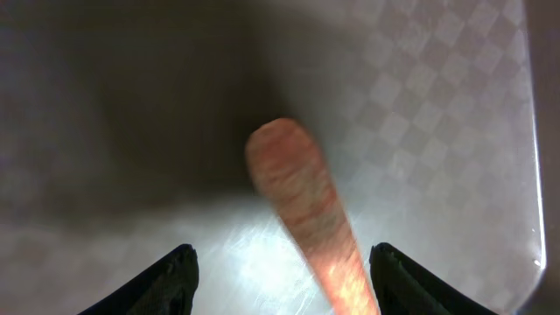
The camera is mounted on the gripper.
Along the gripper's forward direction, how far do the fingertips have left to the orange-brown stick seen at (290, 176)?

Estimated 1.4 cm.

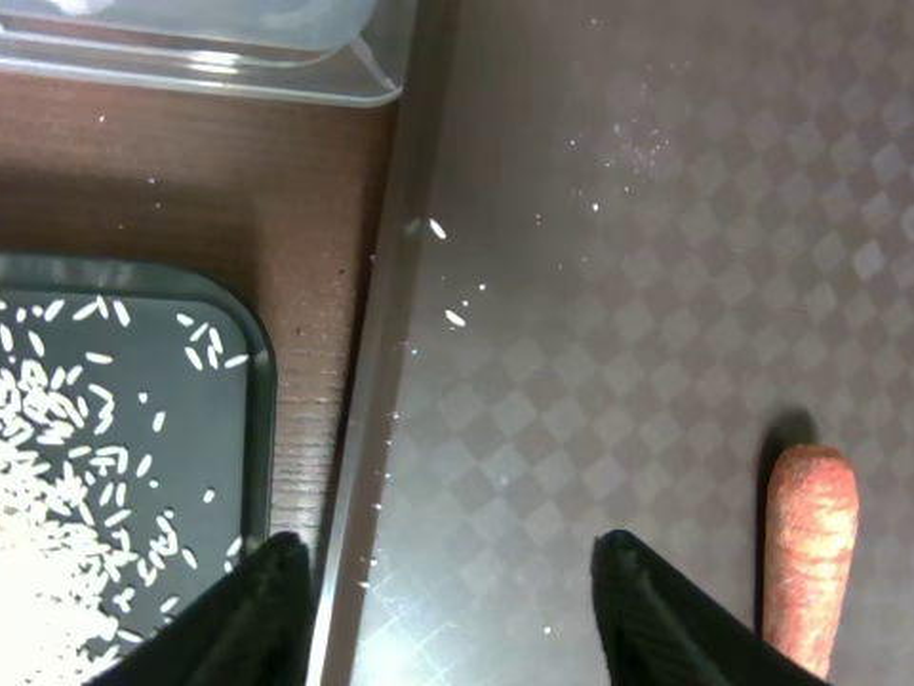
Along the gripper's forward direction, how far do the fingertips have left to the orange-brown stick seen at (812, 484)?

Estimated 9.3 cm.

